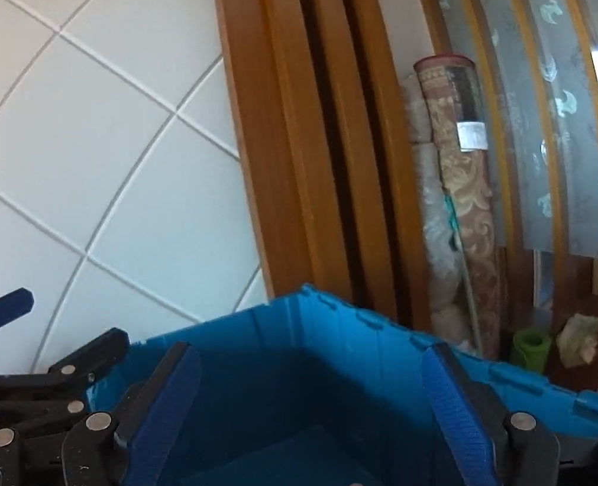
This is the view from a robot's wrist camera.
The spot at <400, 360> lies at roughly 42.4 cm from the camera.
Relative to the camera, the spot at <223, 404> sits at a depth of 61.0 cm.
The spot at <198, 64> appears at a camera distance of 86.0 cm.
